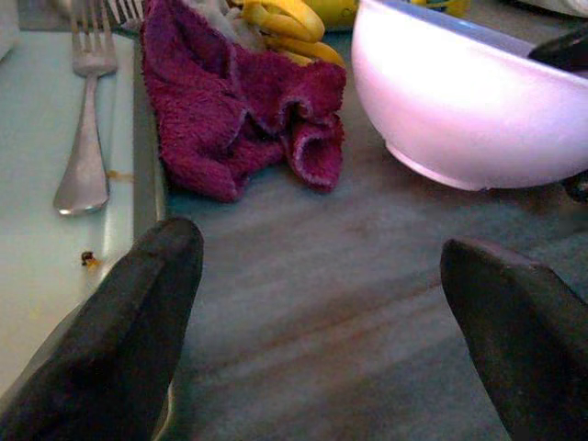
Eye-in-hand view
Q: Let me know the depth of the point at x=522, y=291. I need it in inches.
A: That's 2.7 inches.
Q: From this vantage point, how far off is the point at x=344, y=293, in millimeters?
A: Close to 141 millimeters.
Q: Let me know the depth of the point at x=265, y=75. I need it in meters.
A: Depth: 0.199 meters.
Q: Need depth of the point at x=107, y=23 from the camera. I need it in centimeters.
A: Its depth is about 24.3 centimeters.
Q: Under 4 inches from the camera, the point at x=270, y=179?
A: no
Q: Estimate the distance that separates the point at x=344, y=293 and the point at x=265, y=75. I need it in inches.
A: Looks like 4.9 inches.
